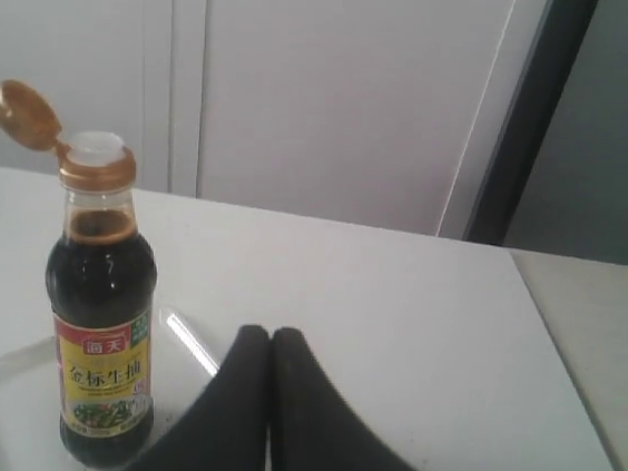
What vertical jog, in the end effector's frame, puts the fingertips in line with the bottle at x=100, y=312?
Down 3.6 inches
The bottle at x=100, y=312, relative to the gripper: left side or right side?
Left
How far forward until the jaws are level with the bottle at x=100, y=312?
Approximately 7.4 inches
